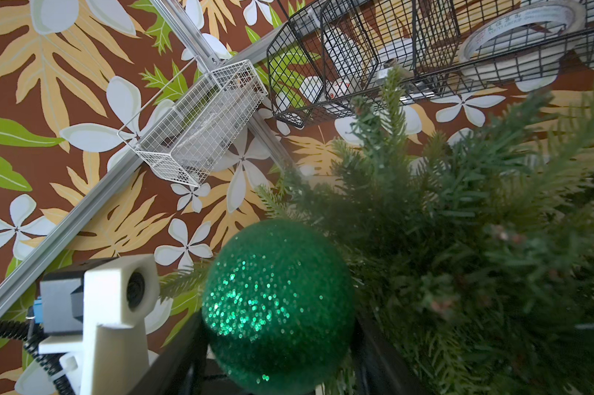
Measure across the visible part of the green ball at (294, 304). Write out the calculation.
Physical size ≈ 5.1 cm
Endpoints: (206, 330), (353, 288)
Size in pixels = √((353 − 206)² + (330 − 288)²) = 153 px
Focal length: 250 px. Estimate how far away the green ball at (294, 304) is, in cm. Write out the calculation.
Distance from the camera = focal length × physical size / size in pixels = 250 × 5.1 / 153 = 8.3 cm
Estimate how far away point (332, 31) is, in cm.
41.6
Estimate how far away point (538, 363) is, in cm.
10.8
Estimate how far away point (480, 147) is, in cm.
11.4
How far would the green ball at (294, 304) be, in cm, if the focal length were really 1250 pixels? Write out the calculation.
Distance from the camera = focal length × physical size / size in pixels = 1250 × 5.1 / 153 = 41.7 cm
